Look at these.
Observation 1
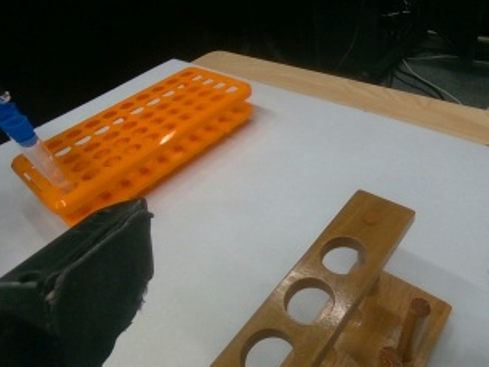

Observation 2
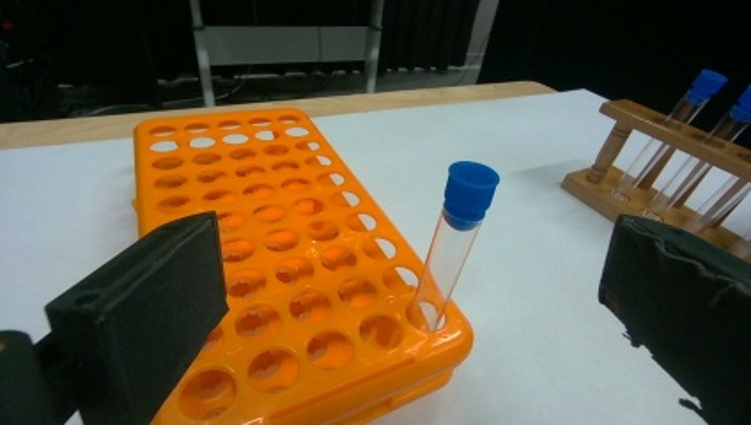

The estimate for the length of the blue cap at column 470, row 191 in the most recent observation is 22 millimeters.
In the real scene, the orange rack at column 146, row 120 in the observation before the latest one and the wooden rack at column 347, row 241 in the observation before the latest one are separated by 289 millimeters, point to point.
